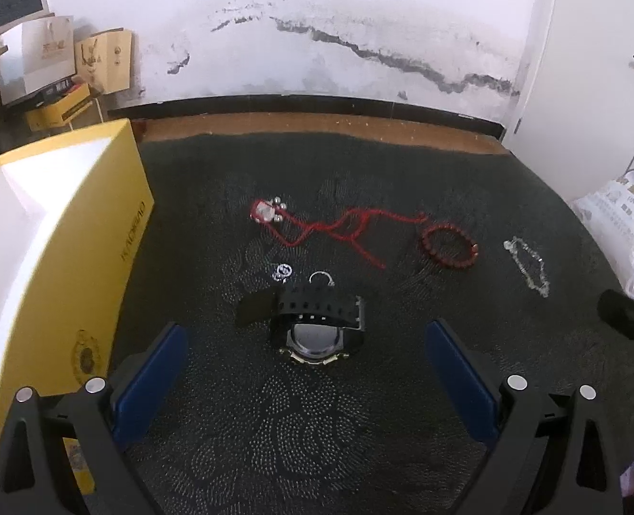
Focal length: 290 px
depth from camera for the point at <474, 83>
(Unit: centimeters) Just the number.
132.1

please estimate depth for the point at <181, 278>
(Unit: centimeters) Just the number.
23.6

What's the range from the camera to the point at <367, 121> (centimeters)? Just the number.
132.6

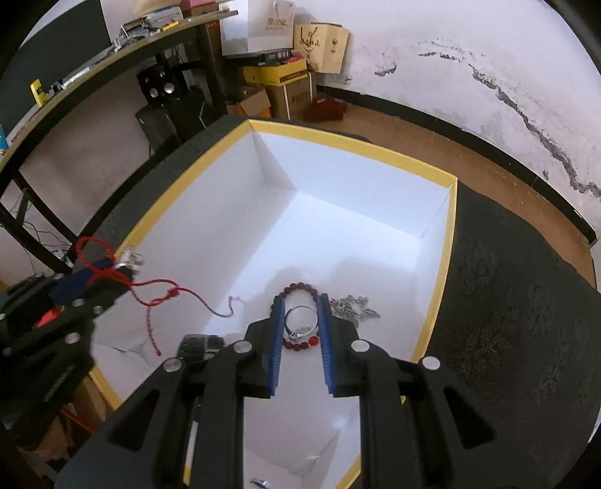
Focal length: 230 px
depth from camera for the point at <486, 148>
(Unit: centimeters) Just the number.
98.1

please estimate depth for the point at <247, 365>
(Unit: centimeters) Just the number.
7.3

What's the range from the camera to the point at <402, 66> (centimeters)? Just the number.
94.4

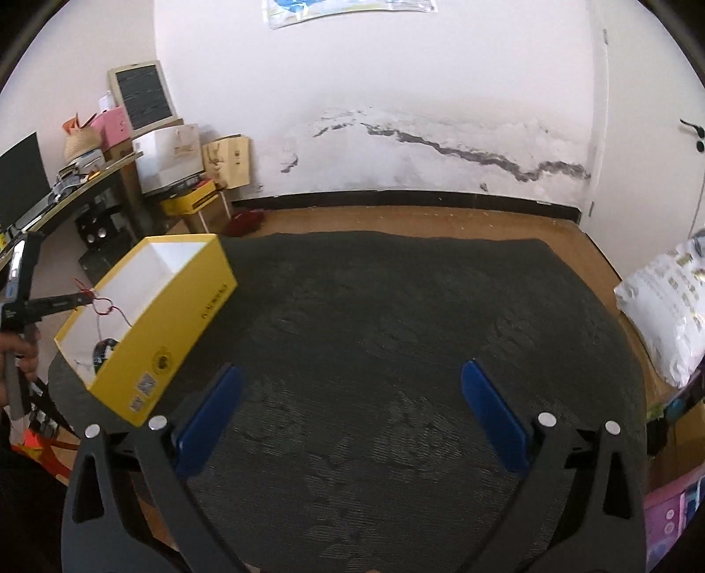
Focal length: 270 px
depth from camera for the point at <490, 202>
(Unit: centimeters) Just the number.
148.6

please estimate depth for the point at <432, 478>
(Unit: centimeters) Just the number.
20.5

What's the range from the camera to the point at <344, 135> (centimeters)? Just the number.
139.9

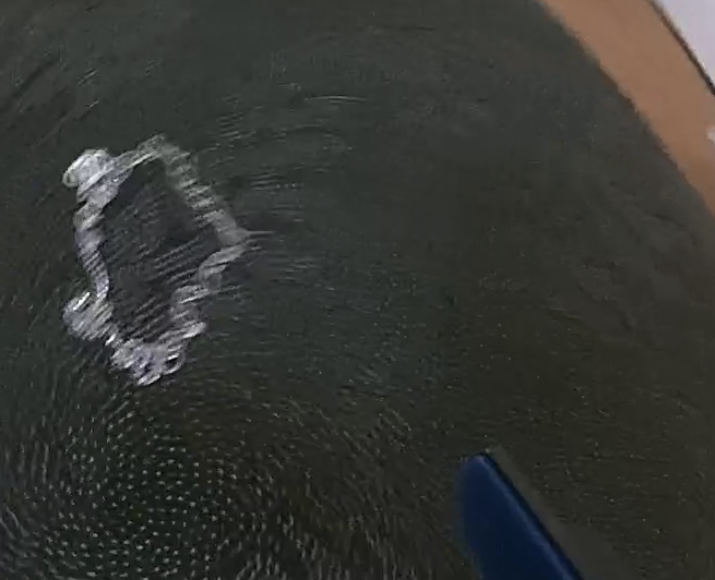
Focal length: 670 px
depth from camera for the point at <181, 370>
(Unit: centimeters) Just the number.
18.3

please estimate depth for the point at <265, 303>
(Unit: centimeters) Just the number.
20.2

What's the range from the camera to the point at <332, 506> (centimeters)? Just the number.
17.4

